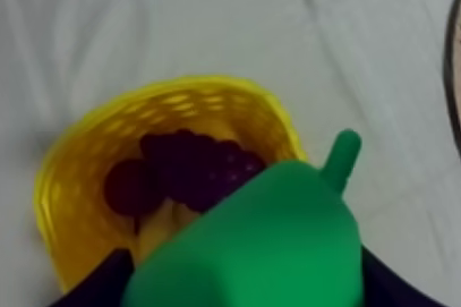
**Which is at less depth: the small red fruit or the yellow basket?**
the yellow basket

**Ignore everything else; how wide is the small red fruit?**
4.2 cm

**Quick check: how far is the yellow basket at pixel [61, 180] from the small red fruit at pixel [127, 188]?**
6.2 cm

